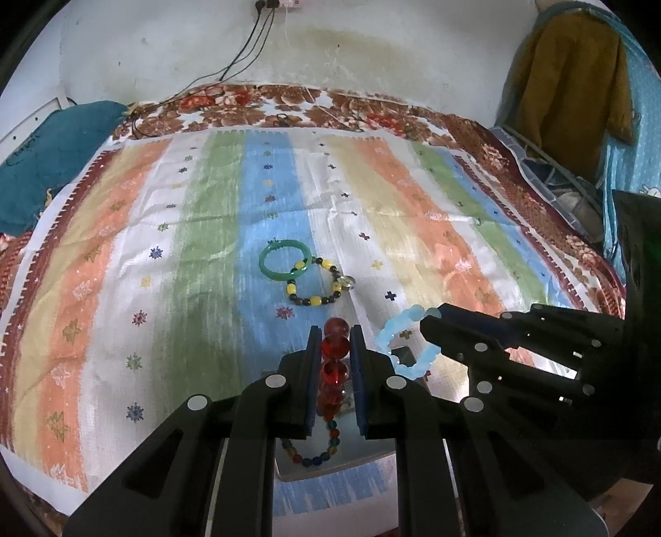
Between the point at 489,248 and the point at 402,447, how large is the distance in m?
0.541

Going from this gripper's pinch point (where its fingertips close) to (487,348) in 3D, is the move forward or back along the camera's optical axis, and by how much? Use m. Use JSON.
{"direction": "back", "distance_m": 0.026}

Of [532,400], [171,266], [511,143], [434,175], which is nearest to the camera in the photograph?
[532,400]

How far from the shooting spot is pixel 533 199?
2.527 ft

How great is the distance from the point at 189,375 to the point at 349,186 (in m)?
0.435

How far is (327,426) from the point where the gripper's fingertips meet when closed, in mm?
146

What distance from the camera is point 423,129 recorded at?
822 mm

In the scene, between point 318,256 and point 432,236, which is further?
point 432,236

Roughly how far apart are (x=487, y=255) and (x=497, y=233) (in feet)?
0.416

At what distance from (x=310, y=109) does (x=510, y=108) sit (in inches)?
40.63

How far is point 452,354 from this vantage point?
0.405 ft

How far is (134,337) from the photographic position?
0.221m

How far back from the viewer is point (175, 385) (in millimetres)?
205

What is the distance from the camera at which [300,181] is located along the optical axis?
0.479 meters

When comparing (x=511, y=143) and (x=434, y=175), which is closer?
(x=434, y=175)

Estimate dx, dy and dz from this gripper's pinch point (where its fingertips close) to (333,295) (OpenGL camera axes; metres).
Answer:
(-0.002, 0.005, -0.192)

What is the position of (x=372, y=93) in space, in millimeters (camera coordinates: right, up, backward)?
(152, 741, -849)

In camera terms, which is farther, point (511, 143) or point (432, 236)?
point (511, 143)

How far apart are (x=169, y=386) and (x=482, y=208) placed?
2.479 feet

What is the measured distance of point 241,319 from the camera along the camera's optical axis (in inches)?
10.96

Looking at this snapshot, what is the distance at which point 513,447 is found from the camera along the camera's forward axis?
0.136ft

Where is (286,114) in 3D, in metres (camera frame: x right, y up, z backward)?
(-0.157, 0.515, -0.698)

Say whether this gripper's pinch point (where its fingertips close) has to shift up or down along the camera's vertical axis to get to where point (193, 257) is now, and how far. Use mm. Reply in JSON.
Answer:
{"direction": "up", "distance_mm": 56}

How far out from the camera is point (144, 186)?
0.390m

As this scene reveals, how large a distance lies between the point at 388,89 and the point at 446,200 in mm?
650

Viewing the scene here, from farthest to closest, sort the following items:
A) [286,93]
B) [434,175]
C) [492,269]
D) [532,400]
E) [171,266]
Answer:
[286,93] > [434,175] > [492,269] > [171,266] > [532,400]

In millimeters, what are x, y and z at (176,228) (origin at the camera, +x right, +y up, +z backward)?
(-254, 71, -346)
